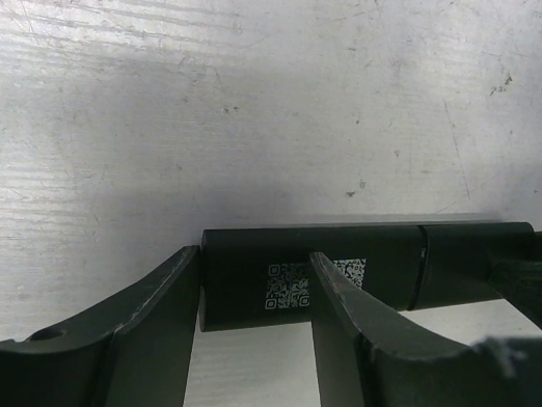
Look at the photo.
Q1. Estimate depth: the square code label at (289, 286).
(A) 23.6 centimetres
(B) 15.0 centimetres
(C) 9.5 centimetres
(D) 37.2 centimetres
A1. B

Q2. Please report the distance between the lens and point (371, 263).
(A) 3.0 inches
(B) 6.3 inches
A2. B

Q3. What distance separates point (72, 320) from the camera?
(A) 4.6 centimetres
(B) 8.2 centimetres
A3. B

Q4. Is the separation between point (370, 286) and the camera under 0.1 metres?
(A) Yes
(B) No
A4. B

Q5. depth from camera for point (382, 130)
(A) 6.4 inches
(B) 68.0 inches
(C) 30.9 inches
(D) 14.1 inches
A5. A

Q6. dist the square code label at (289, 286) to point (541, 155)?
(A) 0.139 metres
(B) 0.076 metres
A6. A

